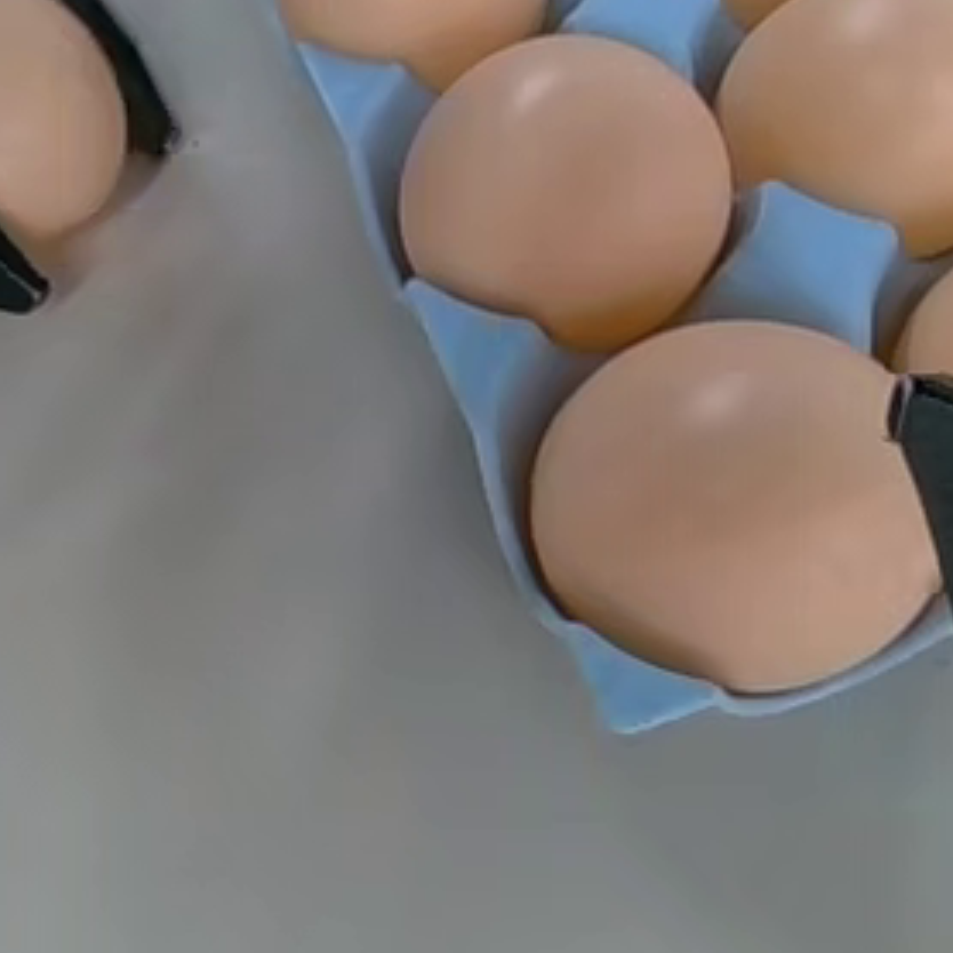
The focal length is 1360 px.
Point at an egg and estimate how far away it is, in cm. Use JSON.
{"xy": [721, 498], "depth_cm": 14.0}
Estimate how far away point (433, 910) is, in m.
0.147
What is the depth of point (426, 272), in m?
0.176
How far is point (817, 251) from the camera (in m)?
0.173
